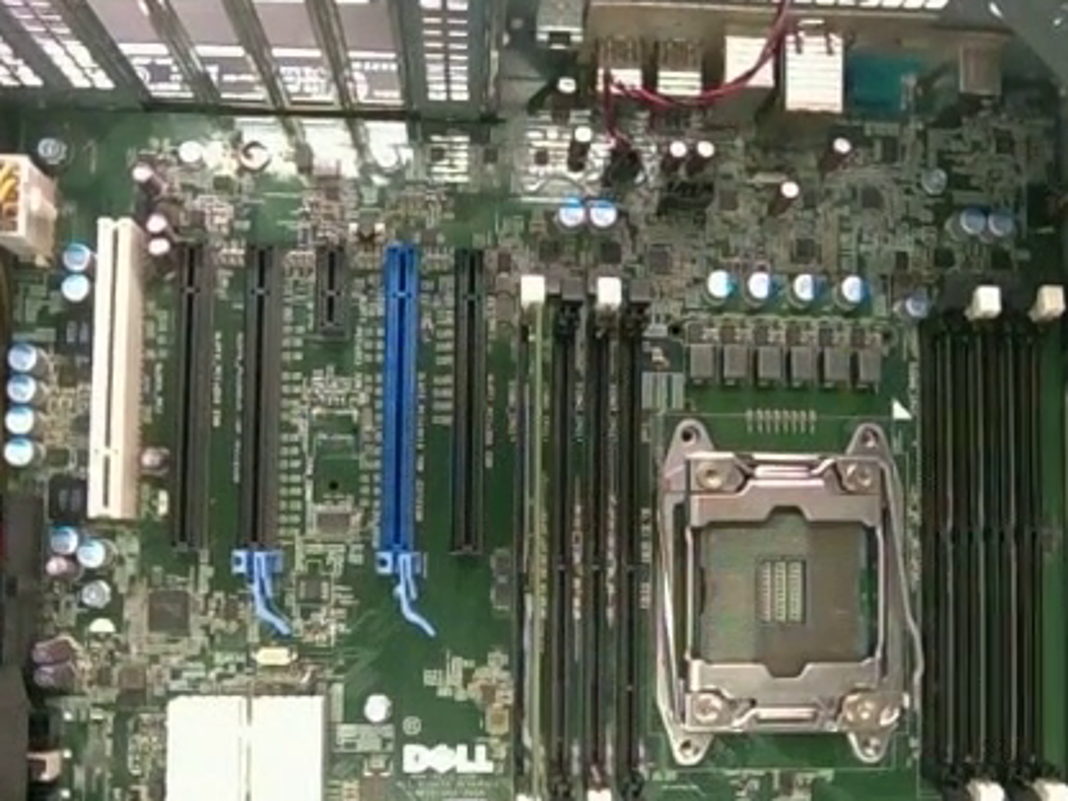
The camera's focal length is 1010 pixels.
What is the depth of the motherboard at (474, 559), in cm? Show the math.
Physical size ≈ 30.4 cm
Endpoints: (46, 568), (1060, 548)
Size in pixels = sqrt((1060 - 46)^2 + (568 - 548)^2) = 1014 px
Depth = focal length * physical size / size in pixels = 1010 * 30.4 / 1014 = 30.3 cm
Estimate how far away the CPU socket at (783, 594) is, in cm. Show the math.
Physical size ≈ 8.3 cm
Endpoints: (782, 456), (785, 734)
Size in pixels = sqrt((785 - 782)^2 + (734 - 456)^2) = 278 px
Depth = focal length * physical size / size in pixels = 1010 * 8.3 / 278 = 30.2 cm
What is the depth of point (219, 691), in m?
0.297
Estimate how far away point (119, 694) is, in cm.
29.6
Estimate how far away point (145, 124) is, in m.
0.304
